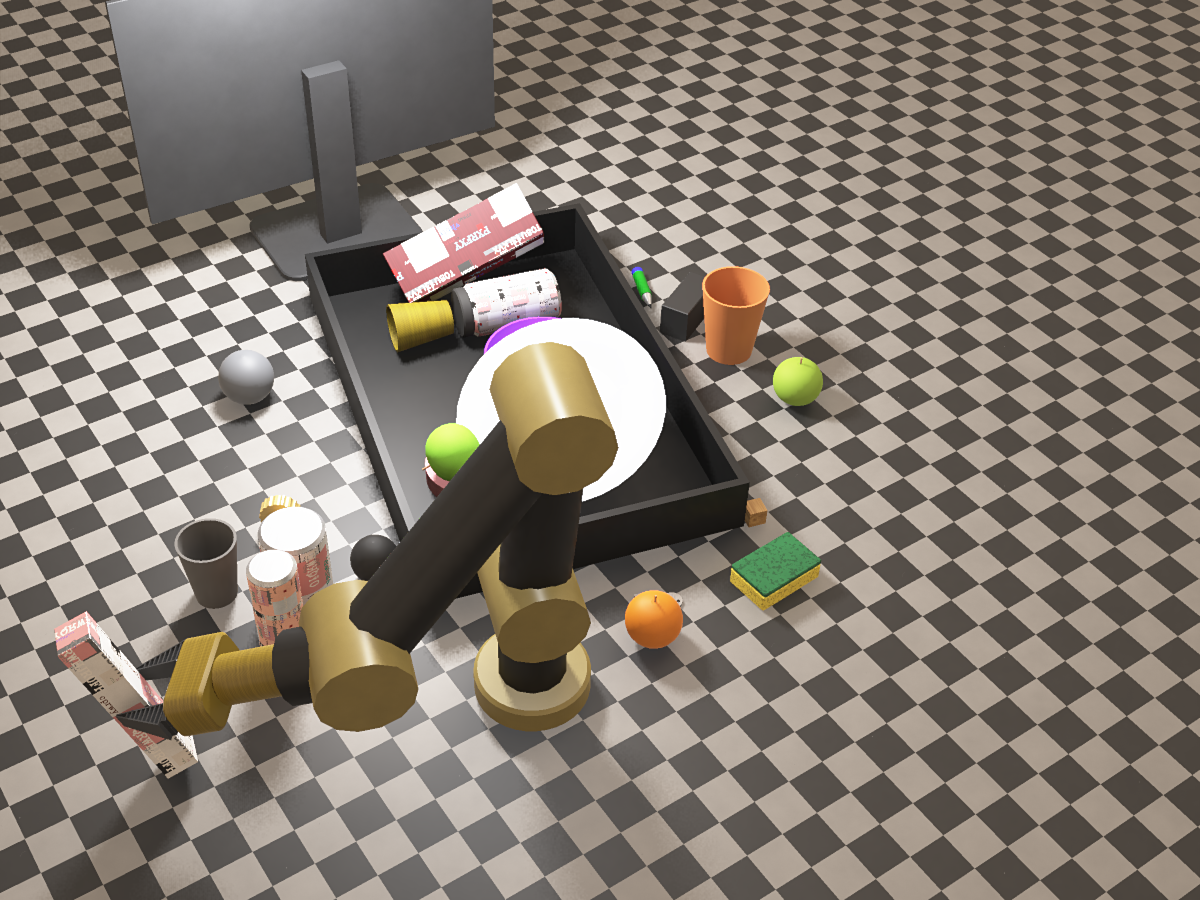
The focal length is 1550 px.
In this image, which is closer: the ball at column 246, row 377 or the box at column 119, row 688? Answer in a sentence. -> Of the ball at column 246, row 377 and the box at column 119, row 688, the lower depth value goes to the box.
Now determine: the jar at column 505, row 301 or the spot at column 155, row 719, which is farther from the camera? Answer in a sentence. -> In terms of distance to the camera, between the jar at column 505, row 301 and the spot at column 155, row 719 the larger belongs to the jar at column 505, row 301.
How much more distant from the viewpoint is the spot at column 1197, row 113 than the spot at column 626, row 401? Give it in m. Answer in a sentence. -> In this image, the spot at column 1197, row 113 is behind the spot at column 626, row 401 by roughly 0.69 m.
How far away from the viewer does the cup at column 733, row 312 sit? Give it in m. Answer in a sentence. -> The cup at column 733, row 312 sits 2.02 m from the camera.
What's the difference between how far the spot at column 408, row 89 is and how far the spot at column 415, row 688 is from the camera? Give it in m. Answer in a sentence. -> The spot at column 408, row 89 sits deeper in the scene than the spot at column 415, row 688, by 0.76 m.
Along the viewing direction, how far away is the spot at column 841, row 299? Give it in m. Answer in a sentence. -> The camera is separated from the spot at column 841, row 299 by 2.21 m.
